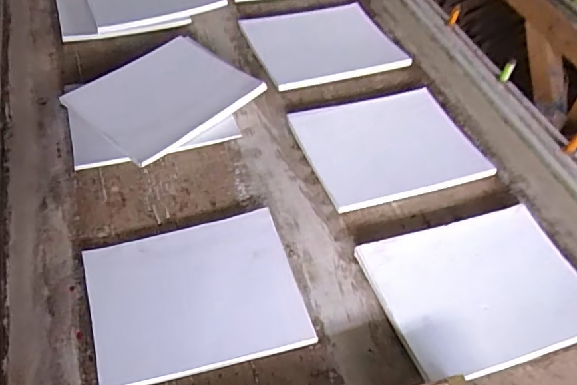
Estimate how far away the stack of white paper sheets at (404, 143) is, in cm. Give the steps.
Edges: (288, 114), (496, 171)
Physical span ~ 36.5 cm
Apparent span = sqrt((496 - 288)**2 + (171 - 114)**2) = 216 px
Focal length ~ 490 px
Depth = focal length * physical span / apparent span = 490 * 36.5 / 216 = 82.8 cm
